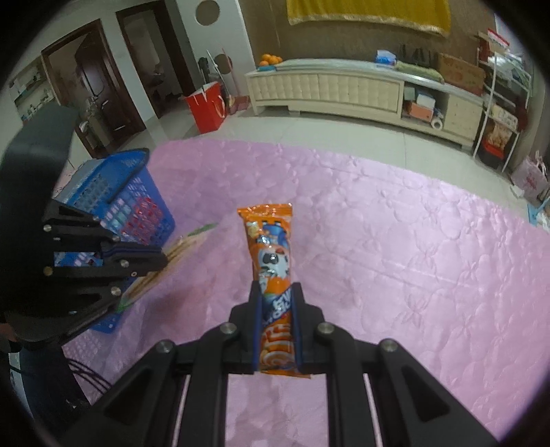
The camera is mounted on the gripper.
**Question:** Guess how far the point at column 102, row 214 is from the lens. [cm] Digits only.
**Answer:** 16.8

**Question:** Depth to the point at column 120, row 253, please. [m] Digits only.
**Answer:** 0.129

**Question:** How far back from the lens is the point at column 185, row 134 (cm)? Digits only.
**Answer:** 163.3

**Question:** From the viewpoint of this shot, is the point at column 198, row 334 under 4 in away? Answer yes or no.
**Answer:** No

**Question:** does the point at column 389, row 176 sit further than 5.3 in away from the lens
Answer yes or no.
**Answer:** Yes

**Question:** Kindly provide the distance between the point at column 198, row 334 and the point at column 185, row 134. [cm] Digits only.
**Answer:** 190.7

